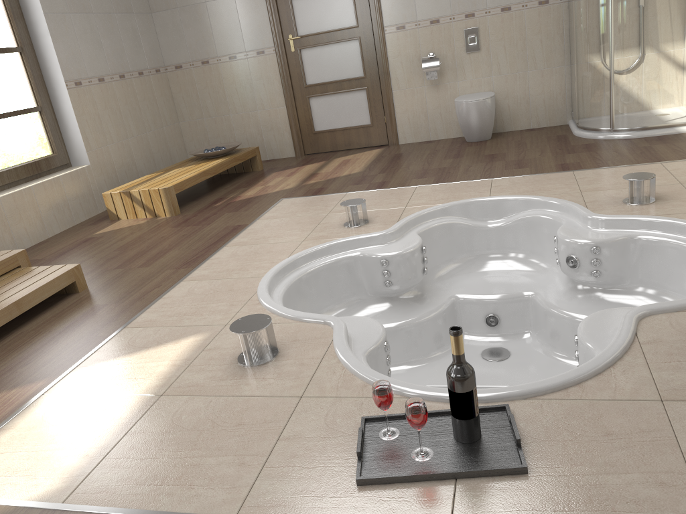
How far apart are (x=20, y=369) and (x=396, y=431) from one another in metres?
1.62

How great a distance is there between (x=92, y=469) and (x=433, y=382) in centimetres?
172

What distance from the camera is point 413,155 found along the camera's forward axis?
16.7ft

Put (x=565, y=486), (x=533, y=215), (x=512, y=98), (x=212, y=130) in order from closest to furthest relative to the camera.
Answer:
(x=565, y=486)
(x=533, y=215)
(x=512, y=98)
(x=212, y=130)

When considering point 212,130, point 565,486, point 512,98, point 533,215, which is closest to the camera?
point 565,486

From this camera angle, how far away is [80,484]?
1608 millimetres

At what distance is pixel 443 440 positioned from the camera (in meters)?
1.51

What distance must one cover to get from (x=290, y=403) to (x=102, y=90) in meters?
4.24

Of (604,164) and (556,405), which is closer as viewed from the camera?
(556,405)

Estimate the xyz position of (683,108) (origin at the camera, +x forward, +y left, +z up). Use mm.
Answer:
(4215, -2417, 1058)

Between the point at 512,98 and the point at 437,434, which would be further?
the point at 512,98

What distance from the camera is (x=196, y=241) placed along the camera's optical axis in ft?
12.1

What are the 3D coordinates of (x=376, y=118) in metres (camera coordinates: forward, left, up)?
(5.69, -0.32, 1.33)

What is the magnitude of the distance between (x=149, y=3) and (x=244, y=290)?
14.1 feet

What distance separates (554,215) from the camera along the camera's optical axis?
3.19 m

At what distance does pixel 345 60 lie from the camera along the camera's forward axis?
5581 mm

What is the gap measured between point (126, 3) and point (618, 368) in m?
5.41

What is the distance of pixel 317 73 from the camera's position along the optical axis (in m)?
5.70

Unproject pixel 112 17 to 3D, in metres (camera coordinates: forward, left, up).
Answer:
(5.29, 2.05, 2.14)

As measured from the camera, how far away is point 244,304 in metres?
2.60

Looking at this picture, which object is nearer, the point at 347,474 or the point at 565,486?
the point at 565,486

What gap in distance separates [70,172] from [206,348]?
10.1 ft

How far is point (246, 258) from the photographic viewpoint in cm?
319
